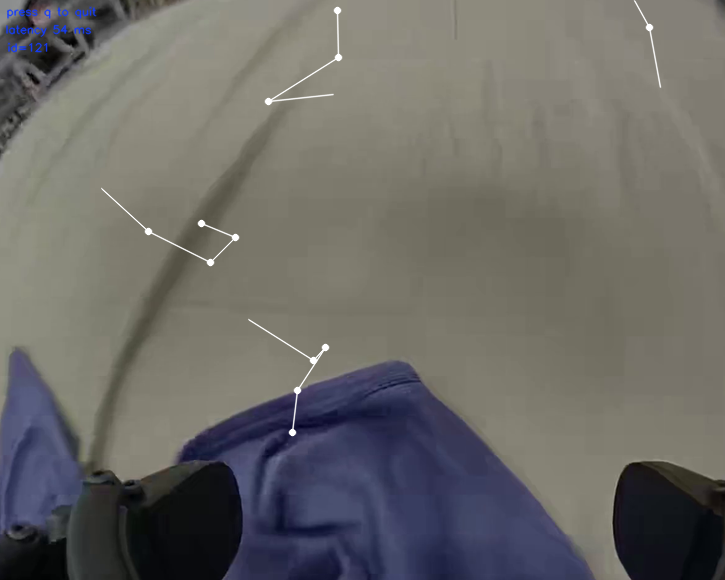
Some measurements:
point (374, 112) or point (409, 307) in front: point (409, 307)
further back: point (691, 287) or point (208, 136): point (208, 136)
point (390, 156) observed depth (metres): 0.242
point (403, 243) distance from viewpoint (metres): 0.217
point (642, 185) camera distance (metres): 0.192
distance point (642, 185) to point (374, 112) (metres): 0.214
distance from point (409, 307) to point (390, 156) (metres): 0.115
